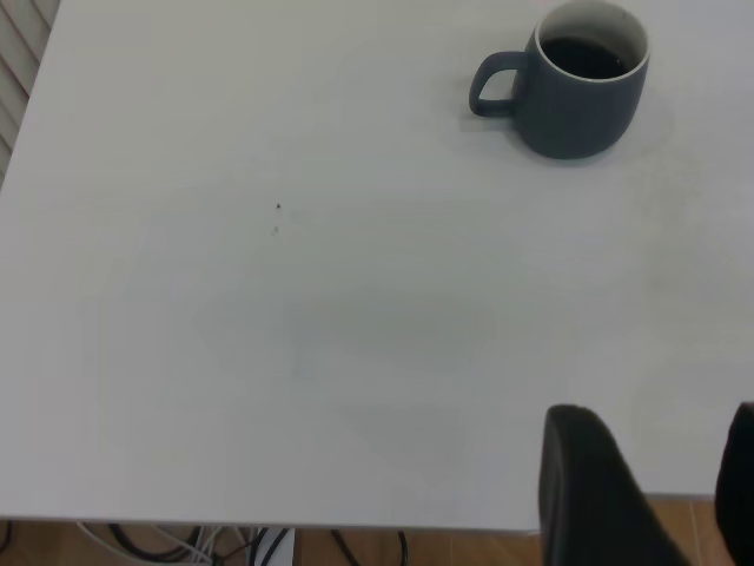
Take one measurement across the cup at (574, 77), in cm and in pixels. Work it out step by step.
Real size ≈ 9.6 cm
Opposite edges: (526, 47), (632, 113)
Size in the image = √((632 - 526)² + (113 - 47)²) = 125 px
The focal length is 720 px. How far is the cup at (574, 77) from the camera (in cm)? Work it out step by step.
Depth = focal length · real size / size in the image = 720 · 9.6 / 125 = 55.3 cm
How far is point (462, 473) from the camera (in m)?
0.464
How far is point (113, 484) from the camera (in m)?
0.465
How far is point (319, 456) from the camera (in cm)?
47.0
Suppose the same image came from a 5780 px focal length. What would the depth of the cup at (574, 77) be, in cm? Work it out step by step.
Depth = focal length · real size / size in the image = 5780 · 9.6 / 125 = 443.9 cm
